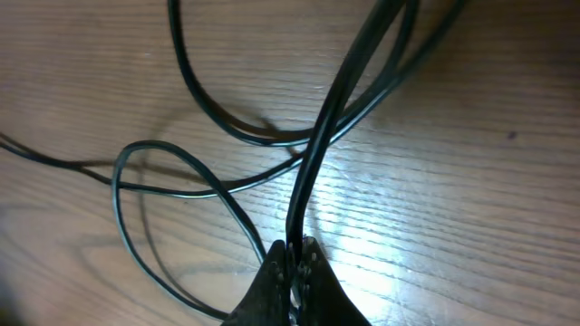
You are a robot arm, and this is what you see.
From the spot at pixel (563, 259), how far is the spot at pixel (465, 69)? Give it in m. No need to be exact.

~0.09m.

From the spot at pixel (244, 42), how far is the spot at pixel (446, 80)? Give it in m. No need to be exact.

~0.09m.

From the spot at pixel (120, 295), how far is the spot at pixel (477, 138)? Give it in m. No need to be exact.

~0.28m.

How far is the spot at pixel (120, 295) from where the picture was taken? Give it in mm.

~248mm.

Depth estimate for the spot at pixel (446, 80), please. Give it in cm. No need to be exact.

~12cm.

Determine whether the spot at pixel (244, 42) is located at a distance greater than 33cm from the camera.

No.

